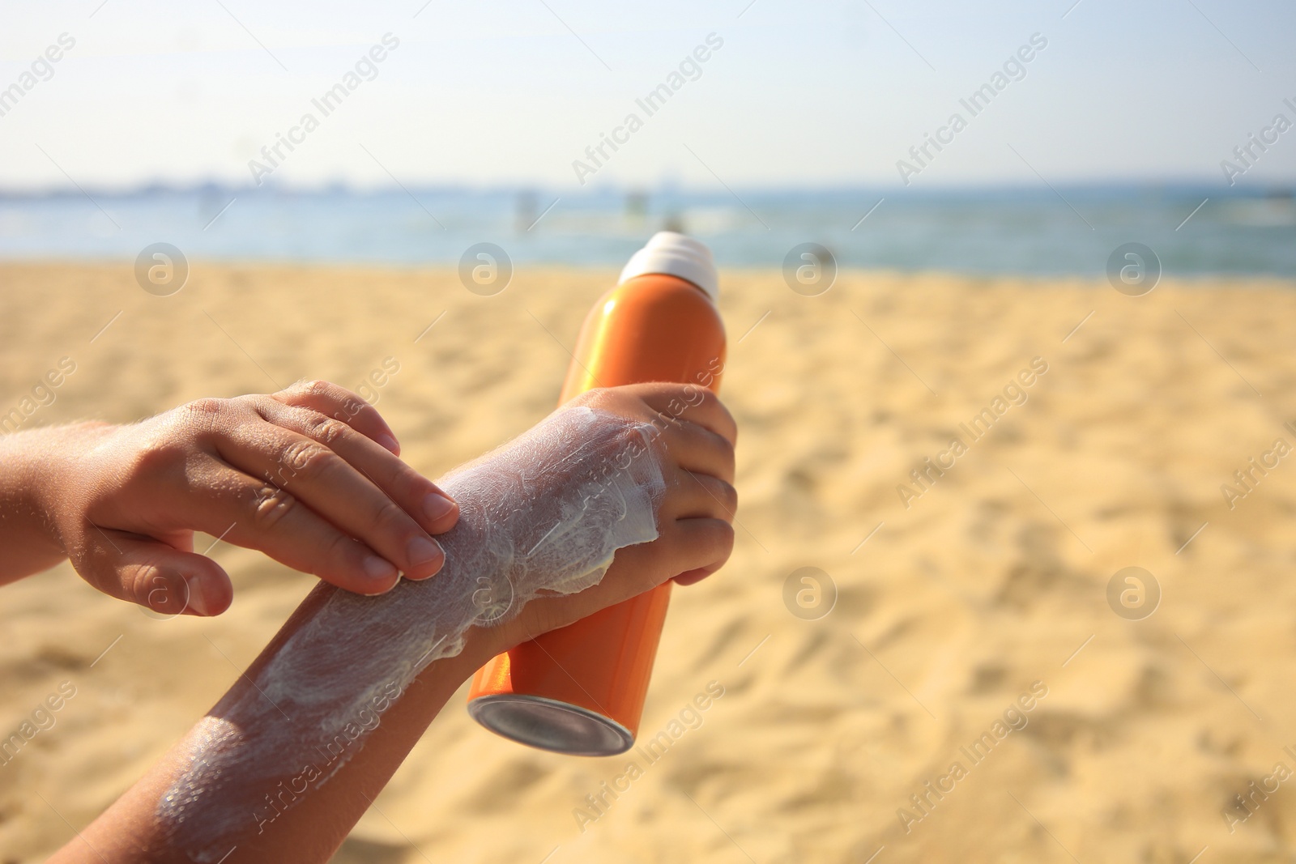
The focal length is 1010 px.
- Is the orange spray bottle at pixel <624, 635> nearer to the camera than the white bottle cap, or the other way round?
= orange spray bottle
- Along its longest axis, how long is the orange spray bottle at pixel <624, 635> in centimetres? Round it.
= 18
